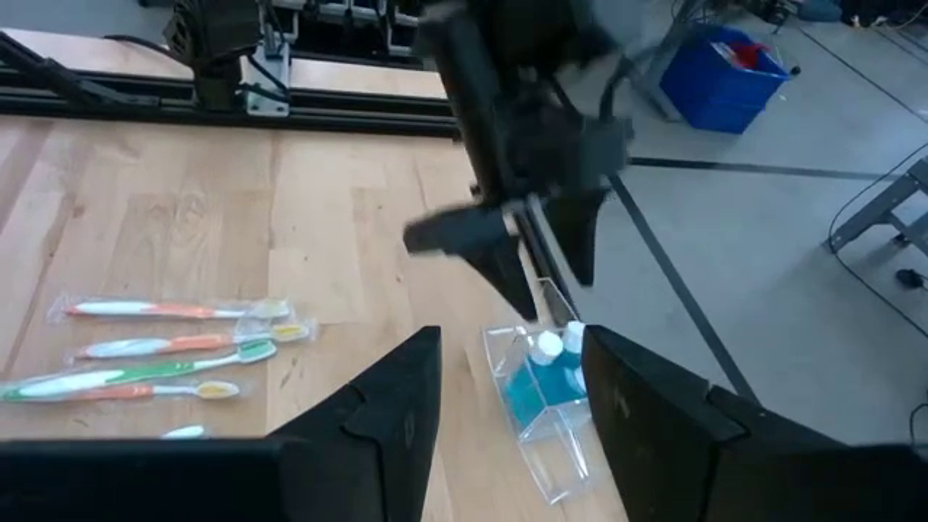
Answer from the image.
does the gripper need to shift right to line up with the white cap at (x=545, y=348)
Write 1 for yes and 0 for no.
1
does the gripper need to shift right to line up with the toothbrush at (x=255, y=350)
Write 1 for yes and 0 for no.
0
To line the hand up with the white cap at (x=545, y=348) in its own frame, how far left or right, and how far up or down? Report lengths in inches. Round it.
In the tool frame, pointing the fingers straight at the white cap at (x=545, y=348) calls for a shift of 2 in to the right and 6 in down.
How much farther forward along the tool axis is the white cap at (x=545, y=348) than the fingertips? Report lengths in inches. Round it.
Around 10 in to go.
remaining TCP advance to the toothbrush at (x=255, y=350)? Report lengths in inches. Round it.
Looks like 10 in.
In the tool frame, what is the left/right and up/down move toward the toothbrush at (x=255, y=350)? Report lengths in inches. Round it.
You'd move 8 in to the left and 6 in down.
